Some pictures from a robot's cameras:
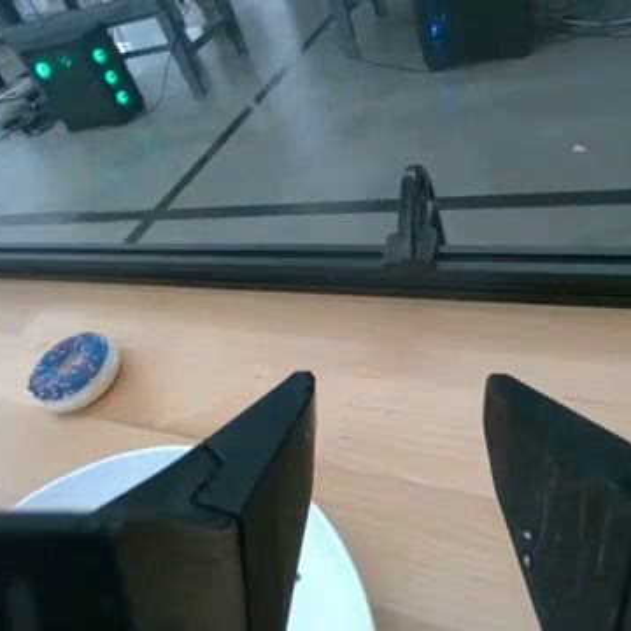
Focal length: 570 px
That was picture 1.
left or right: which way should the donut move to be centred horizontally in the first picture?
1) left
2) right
2
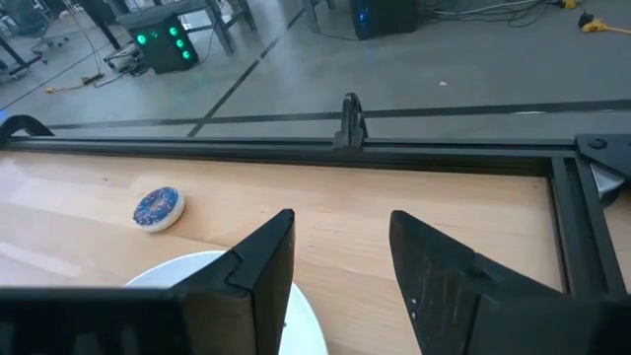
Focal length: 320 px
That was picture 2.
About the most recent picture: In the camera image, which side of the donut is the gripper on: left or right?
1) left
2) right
2
